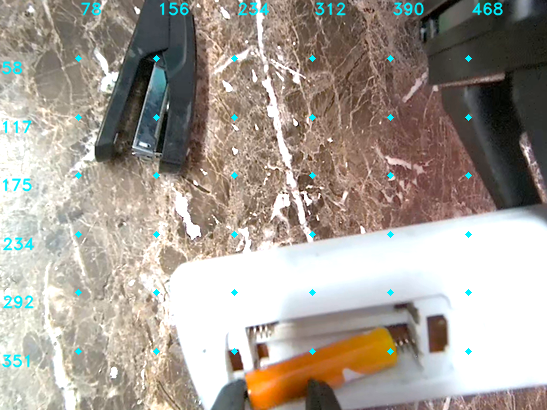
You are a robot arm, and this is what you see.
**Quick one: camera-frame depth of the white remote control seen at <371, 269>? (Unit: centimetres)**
~9 centimeters.

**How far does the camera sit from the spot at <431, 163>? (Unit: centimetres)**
~31 centimeters.

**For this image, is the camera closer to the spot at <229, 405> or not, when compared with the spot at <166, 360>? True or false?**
True.

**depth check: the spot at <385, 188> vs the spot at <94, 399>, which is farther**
The spot at <385, 188>.

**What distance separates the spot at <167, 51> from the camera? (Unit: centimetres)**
~22 centimeters.

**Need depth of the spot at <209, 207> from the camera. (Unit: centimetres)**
~24 centimeters.

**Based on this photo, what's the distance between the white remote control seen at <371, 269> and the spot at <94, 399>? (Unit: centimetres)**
~19 centimeters.

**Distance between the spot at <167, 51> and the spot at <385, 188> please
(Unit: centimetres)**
~19 centimeters.

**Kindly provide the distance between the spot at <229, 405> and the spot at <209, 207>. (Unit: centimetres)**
~17 centimeters.

